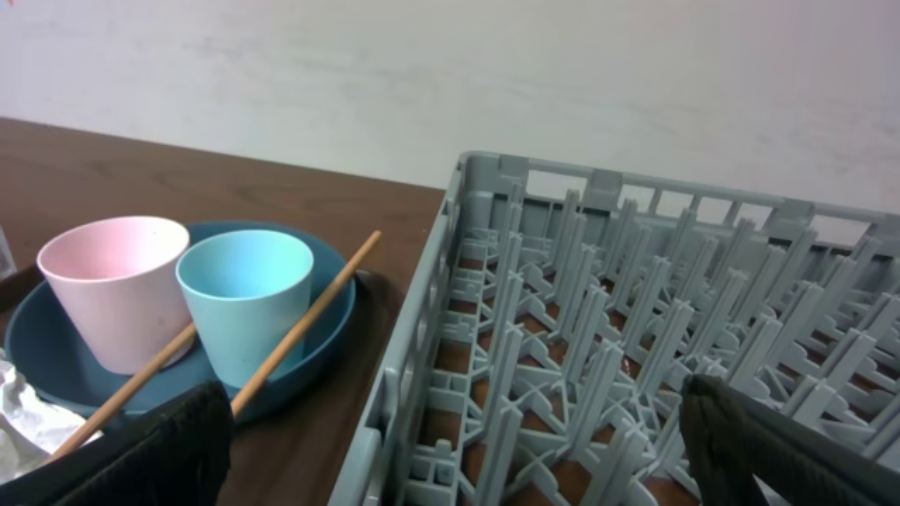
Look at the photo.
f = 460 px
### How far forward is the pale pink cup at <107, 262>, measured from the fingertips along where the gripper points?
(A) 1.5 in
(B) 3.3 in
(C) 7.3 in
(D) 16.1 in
C

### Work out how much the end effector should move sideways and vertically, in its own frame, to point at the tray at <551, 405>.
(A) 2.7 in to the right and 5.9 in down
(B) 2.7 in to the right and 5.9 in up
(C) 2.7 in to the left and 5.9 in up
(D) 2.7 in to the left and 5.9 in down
A

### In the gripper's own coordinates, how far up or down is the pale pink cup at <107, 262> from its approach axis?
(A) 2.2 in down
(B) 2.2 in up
A

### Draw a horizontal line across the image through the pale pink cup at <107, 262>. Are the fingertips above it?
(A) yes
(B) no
B

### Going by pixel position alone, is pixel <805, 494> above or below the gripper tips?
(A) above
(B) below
B

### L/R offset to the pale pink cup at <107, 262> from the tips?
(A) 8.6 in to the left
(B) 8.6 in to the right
A

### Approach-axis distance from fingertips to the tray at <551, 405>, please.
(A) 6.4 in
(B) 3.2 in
A

